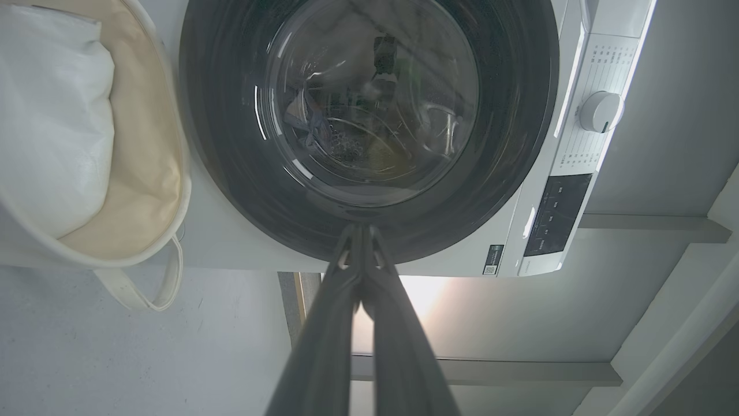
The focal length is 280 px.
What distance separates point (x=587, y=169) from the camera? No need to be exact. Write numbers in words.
forty-six centimetres
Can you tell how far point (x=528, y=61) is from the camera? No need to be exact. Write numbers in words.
thirty-five centimetres
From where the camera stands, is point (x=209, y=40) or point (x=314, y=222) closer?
point (x=209, y=40)
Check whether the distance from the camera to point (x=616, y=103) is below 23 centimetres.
no
